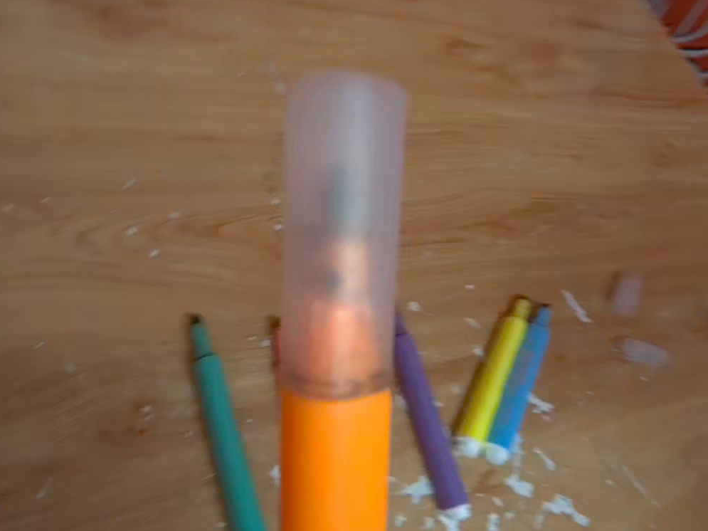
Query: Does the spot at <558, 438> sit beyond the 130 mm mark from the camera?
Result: Yes.
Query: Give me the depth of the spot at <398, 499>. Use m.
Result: 0.252 m or so.
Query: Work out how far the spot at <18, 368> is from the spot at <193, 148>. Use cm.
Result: That's roughly 16.5 cm.
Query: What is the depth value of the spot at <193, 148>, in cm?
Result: About 31.6 cm.
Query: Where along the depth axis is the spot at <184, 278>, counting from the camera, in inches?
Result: The camera is 10.6 in from the spot at <184, 278>.
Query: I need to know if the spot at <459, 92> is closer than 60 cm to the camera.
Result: Yes.
